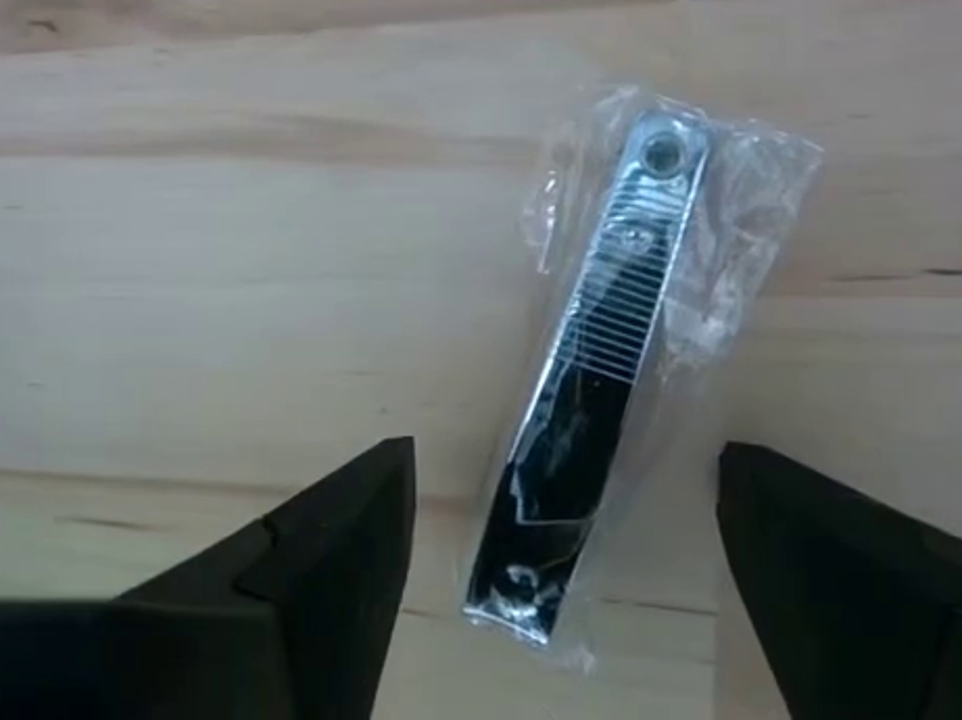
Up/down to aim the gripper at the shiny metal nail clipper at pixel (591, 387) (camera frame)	up
